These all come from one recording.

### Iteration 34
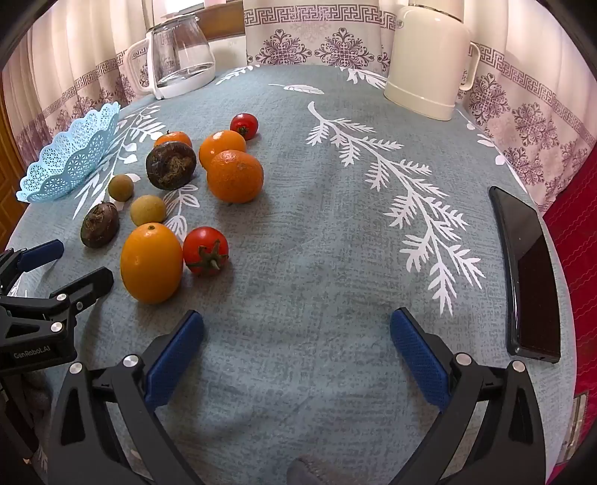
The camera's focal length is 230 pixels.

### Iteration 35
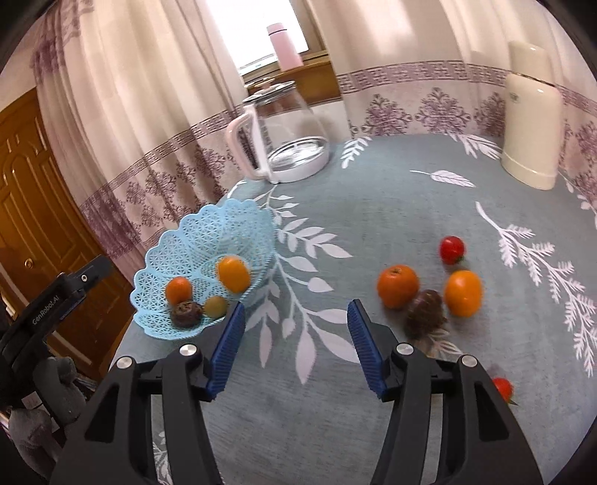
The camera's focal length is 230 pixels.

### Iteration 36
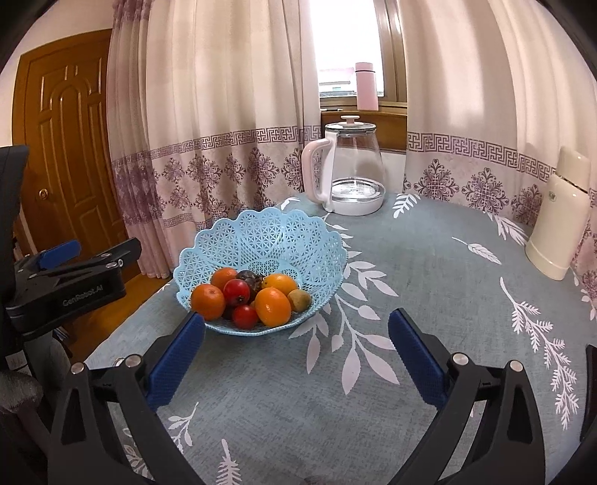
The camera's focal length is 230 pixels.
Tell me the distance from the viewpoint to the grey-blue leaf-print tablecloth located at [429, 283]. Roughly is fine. Roughly 28 cm.
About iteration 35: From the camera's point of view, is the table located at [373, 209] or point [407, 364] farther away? The table located at [373, 209] is the more distant one.
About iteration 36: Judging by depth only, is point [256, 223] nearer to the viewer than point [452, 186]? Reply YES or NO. YES
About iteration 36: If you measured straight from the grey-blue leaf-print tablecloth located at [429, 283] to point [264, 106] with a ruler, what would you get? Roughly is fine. Somewhere around 67 cm.
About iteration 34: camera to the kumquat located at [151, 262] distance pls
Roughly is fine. It's 9 cm away.
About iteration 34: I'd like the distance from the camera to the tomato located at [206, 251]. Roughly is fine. It's roughly 11 cm from the lens.
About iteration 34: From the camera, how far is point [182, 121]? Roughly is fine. It's roughly 25 cm from the lens.
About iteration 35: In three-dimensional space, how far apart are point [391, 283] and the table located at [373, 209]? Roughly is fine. That's roughly 15 cm.
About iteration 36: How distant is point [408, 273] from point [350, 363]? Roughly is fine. Somewhere around 17 cm.
